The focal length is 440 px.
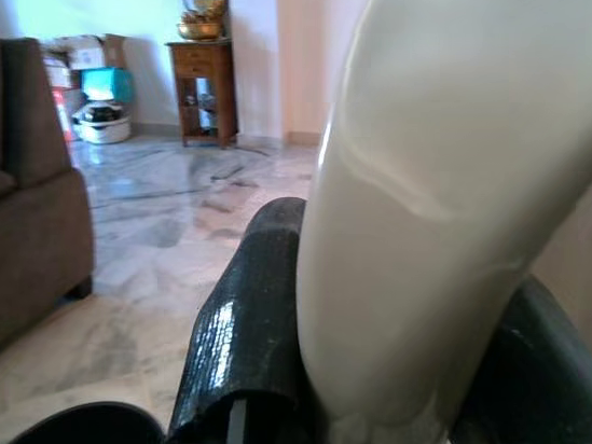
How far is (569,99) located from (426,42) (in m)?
0.020

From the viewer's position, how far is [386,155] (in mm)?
65

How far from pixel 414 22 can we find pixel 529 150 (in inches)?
0.94

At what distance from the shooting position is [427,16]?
0.060 metres

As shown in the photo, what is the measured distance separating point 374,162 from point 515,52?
2.3cm

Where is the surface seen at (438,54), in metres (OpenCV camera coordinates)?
(0.020, -0.023, 0.060)

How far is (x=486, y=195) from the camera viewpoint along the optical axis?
60mm

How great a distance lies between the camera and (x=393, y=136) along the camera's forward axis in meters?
0.064

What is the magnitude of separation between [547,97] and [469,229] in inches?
0.77

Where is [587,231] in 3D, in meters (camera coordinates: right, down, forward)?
(0.562, 0.018, 0.836)

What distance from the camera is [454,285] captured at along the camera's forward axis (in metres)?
0.065

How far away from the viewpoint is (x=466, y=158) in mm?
60

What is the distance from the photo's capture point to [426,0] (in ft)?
0.198

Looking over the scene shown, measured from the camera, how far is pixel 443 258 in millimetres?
64

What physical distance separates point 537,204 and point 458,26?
1.03 inches

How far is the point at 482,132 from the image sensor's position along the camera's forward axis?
0.192ft

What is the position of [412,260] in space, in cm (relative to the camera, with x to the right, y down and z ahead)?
(1.8, 0.6, 6.7)
